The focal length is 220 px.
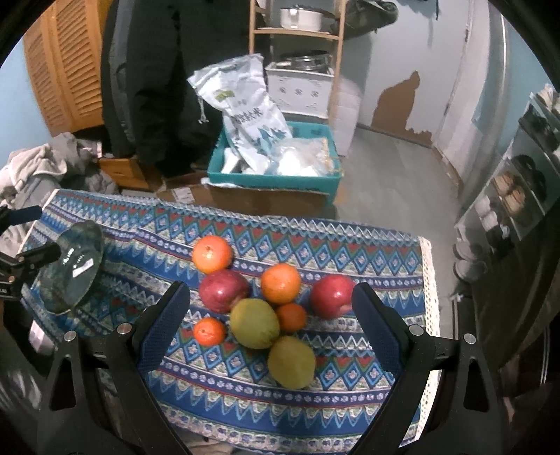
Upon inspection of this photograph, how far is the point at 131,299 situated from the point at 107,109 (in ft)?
2.187

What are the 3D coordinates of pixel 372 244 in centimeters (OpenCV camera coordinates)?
(19.2, 3.4, 37.5)

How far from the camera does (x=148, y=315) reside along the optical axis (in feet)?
0.249

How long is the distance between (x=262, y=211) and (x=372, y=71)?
1.277 meters

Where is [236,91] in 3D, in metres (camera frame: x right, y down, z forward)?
(-0.096, -0.370, 0.504)

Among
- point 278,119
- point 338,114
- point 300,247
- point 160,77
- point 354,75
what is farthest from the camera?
point 338,114

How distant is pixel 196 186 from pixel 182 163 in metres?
0.192

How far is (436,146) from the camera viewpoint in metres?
1.266

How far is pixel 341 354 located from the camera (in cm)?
28.0

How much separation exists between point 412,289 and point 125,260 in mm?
531

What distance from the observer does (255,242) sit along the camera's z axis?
383 millimetres

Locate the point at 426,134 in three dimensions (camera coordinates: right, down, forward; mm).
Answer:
(1226, -726, 1269)

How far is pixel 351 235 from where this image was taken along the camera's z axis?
38.5 centimetres

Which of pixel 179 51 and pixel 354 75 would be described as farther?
pixel 354 75

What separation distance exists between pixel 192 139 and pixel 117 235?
40.7 cm

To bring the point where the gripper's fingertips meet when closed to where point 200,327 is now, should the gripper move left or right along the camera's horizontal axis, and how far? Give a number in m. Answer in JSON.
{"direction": "left", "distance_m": 0.101}

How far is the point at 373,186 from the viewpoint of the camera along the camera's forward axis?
3.368 ft

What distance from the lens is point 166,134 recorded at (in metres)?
0.603

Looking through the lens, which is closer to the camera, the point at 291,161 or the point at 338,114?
the point at 291,161

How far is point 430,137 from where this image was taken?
4.186ft

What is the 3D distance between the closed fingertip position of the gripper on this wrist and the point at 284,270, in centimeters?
18.9

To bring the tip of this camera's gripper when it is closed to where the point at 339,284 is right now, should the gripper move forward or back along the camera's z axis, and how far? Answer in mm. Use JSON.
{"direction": "forward", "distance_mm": 154}

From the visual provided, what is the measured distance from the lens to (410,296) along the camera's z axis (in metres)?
0.311

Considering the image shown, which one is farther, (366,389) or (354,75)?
(354,75)

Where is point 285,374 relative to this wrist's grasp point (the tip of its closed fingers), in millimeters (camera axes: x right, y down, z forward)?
(17, 154, 101)

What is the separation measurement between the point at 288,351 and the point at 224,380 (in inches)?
4.45

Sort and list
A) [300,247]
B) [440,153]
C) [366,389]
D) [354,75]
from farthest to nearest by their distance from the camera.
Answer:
[440,153]
[354,75]
[300,247]
[366,389]
